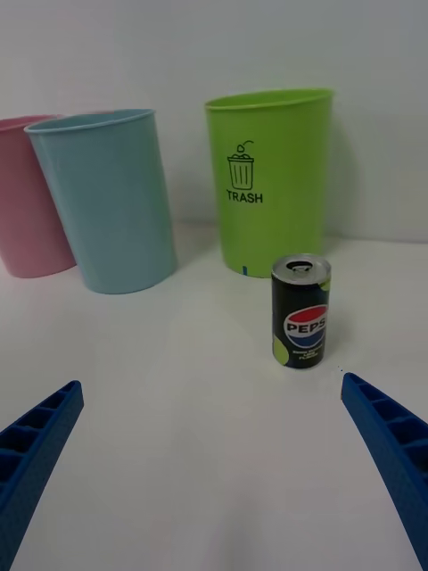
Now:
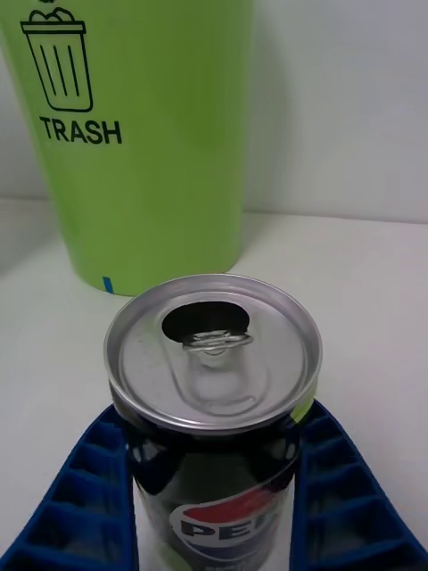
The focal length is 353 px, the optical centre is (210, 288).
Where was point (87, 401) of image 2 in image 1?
[239, 315]
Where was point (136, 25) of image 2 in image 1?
[274, 158]
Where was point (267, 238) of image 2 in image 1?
[336, 251]
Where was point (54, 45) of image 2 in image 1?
[240, 166]
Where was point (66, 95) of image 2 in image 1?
[241, 183]
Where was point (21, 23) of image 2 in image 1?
[228, 157]
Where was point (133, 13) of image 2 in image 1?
[273, 155]
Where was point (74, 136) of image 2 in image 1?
[241, 199]
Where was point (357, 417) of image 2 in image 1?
[365, 331]
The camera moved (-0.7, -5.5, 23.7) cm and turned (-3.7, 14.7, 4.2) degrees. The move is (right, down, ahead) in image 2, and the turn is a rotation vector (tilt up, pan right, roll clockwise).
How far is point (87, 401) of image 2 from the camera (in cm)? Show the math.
In image 1: (239, 315)
Lens distortion: small
Corrected for the turn = (239, 315) rotated by (3.7, -14.7, -4.2) degrees = (149, 293)
Parallax in y = 293 - 401 = -108 px
Pixels from centre = 293 - 288 = 5 px
Depth = (focal length × move down - pixels from centre × move ahead) / parallax = (353 × (-5.5) - 5 × 23.7) / (-108) = (-1941.5 - 118.5) / (-108) = -2060 / (-108) = 19.1 cm
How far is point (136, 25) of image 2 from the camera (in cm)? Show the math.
In image 1: (274, 158)
Lens distortion: too large to triangulate
Depth by eye ≈ 16.1 cm
